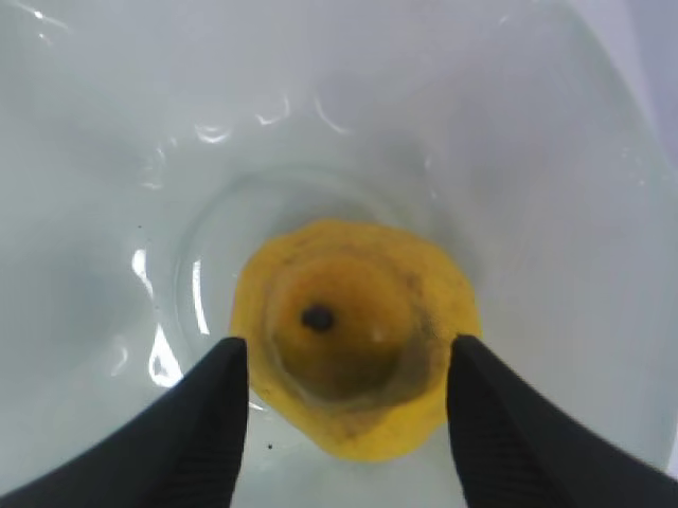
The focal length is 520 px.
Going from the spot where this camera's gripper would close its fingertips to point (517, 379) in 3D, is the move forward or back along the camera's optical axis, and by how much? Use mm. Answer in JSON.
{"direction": "back", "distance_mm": 23}

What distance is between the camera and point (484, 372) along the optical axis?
9.9 cm

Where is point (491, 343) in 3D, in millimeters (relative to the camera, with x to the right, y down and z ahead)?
(54, 38, 188)

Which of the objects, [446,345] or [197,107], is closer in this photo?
[446,345]

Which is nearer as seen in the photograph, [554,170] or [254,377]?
[254,377]

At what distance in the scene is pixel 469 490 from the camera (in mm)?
105

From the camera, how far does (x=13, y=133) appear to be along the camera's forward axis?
0.473 ft

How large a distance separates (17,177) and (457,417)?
13.4 cm

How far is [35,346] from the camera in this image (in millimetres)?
158

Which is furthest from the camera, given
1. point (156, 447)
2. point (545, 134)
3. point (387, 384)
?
point (545, 134)

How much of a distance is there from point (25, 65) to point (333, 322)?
0.349 feet

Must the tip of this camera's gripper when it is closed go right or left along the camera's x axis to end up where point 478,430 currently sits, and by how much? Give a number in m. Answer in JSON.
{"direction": "right", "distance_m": 0.024}

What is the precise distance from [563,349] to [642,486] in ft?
0.435

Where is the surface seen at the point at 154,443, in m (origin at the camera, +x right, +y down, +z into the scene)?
(-0.027, 0.030, 0.076)

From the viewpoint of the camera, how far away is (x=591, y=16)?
20.7 cm

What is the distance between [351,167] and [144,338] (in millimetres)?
94

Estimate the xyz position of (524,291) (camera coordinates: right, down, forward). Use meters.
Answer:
(0.064, 0.019, 0.182)

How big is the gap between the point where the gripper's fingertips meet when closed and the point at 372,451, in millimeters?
32

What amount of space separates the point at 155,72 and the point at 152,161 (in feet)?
0.100

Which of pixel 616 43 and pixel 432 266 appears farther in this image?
pixel 616 43

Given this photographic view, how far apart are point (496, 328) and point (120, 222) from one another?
0.135 meters

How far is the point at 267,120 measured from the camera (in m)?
0.185

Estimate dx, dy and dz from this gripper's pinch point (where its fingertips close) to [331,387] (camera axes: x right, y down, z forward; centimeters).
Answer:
(-0.4, 0.4, 0.2)

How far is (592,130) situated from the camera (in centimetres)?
15.8

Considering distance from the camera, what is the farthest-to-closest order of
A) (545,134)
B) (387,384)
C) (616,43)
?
(616,43) > (545,134) > (387,384)

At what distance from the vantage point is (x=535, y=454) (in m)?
0.074

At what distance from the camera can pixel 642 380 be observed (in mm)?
200
